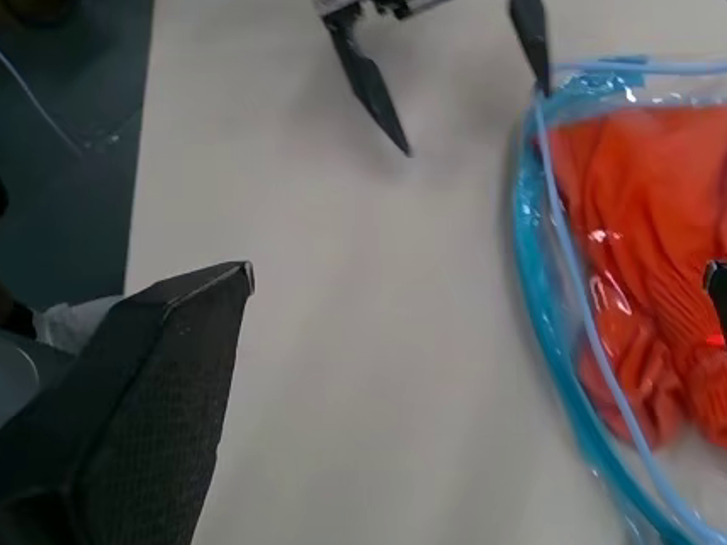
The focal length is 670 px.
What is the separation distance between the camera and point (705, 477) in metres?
0.235

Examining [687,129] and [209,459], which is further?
[687,129]

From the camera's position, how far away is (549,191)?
303 millimetres

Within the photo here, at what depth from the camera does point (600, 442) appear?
239mm

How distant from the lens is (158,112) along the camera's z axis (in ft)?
1.386

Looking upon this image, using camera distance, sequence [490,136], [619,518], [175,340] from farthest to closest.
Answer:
[490,136]
[619,518]
[175,340]

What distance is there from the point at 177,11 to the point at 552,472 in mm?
408

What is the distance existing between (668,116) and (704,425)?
0.547 feet

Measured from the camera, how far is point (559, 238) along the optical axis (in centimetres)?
29.5

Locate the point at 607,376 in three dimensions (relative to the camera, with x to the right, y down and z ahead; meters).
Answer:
(0.094, 0.040, 0.254)

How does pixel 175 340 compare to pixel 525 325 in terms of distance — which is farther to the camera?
pixel 525 325

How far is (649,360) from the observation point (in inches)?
10.00

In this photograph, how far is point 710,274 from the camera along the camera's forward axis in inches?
3.94

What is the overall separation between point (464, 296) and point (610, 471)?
0.102 meters

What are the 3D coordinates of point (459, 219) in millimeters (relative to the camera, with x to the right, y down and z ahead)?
(48, -26, 333)

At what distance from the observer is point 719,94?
1.194ft

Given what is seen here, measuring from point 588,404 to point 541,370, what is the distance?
0.036 metres

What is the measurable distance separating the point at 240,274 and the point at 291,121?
0.994ft

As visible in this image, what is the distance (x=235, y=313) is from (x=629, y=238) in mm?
226

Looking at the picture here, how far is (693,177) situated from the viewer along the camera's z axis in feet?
0.957

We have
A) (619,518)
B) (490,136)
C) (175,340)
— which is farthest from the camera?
(490,136)

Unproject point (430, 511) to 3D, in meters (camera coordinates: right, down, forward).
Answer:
(0.025, 0.088, 0.252)
